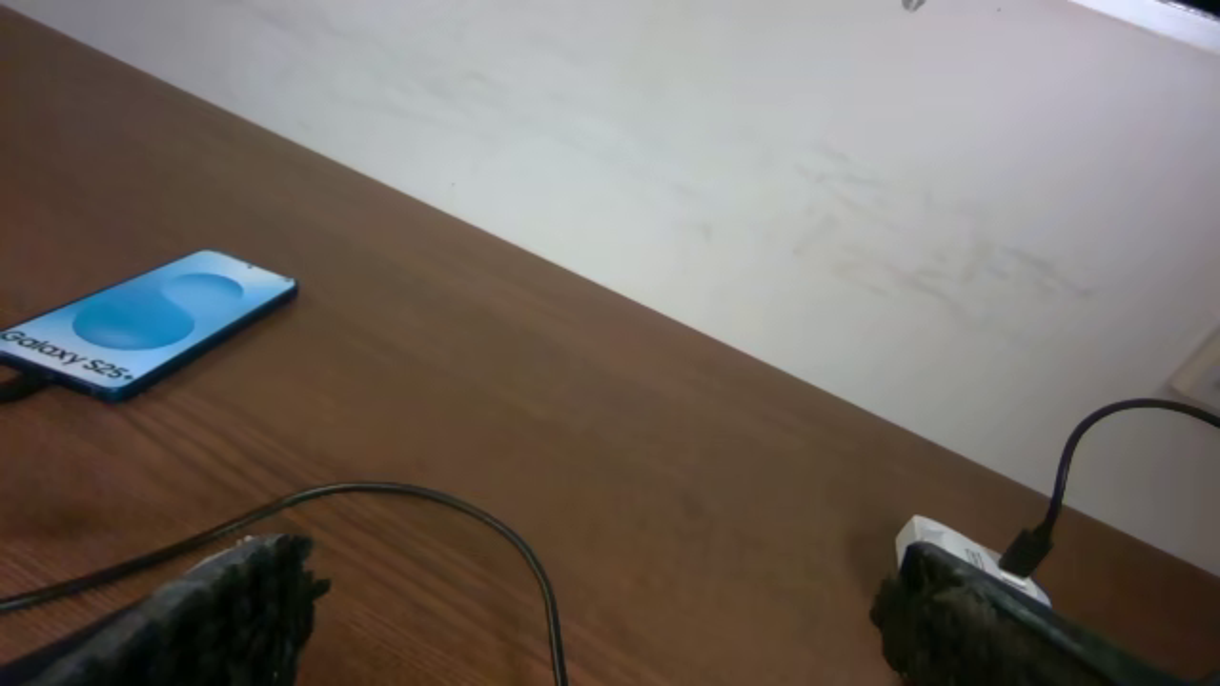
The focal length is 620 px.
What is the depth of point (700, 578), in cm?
35.2
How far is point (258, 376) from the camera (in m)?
0.369
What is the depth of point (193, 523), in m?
0.275
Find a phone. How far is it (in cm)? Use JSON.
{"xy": [117, 340], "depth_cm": 34.3}
